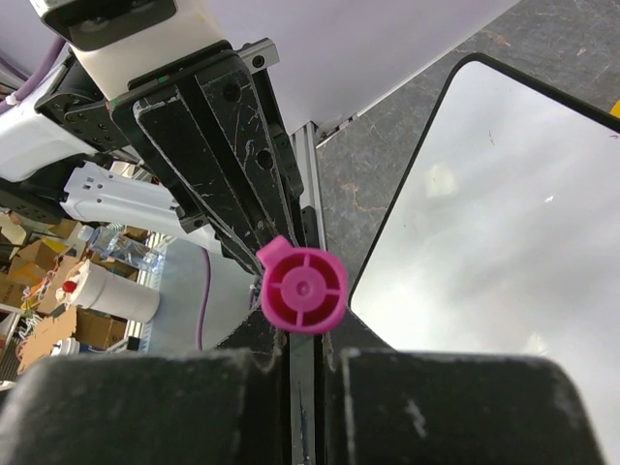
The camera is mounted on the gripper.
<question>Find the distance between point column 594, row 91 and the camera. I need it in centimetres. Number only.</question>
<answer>38.9</answer>
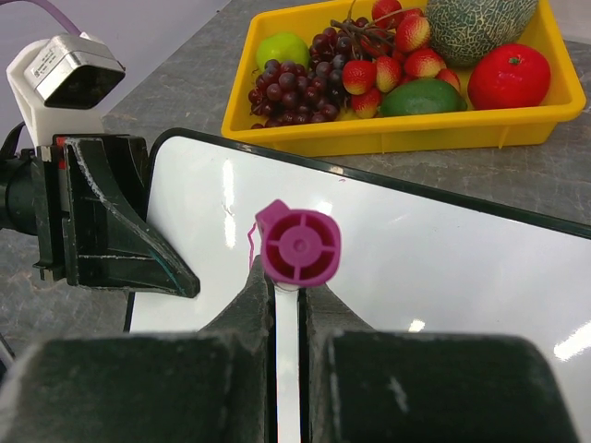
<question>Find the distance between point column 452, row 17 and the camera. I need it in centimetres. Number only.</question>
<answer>39.5</answer>
